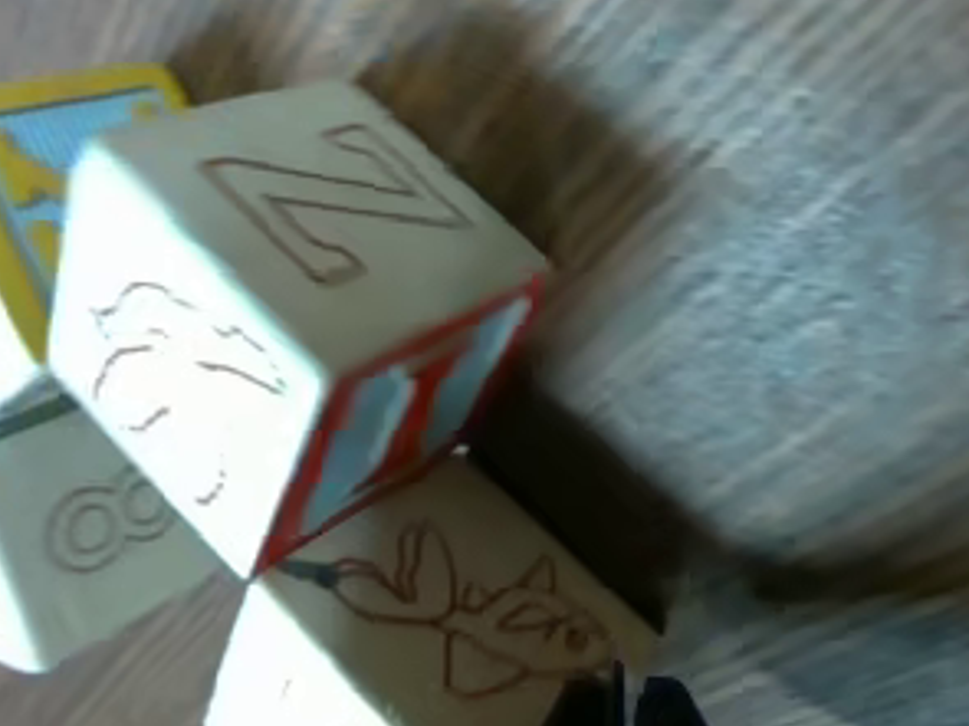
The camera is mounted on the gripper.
Operator: What's the range from the camera to the pale cat cube located at [297, 294]?
Robot: 8.3 centimetres
Operator: 2 centimetres of clearance, enough for the pale cat cube located at [297, 294]? (yes/no)
Robot: no
